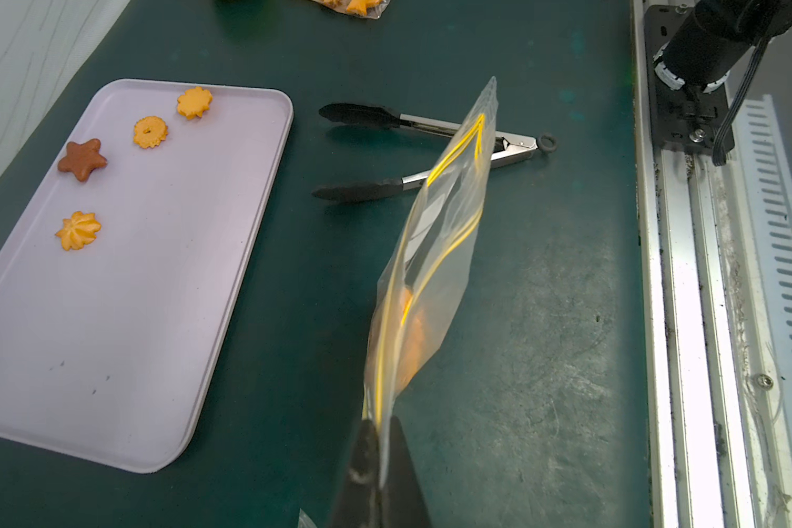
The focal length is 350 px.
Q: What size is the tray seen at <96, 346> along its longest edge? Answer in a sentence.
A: The longest side of the tray seen at <96, 346> is approximately 38.9 cm.
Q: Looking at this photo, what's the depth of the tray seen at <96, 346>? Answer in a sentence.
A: The distance from the camera to the tray seen at <96, 346> is 33.2 cm.
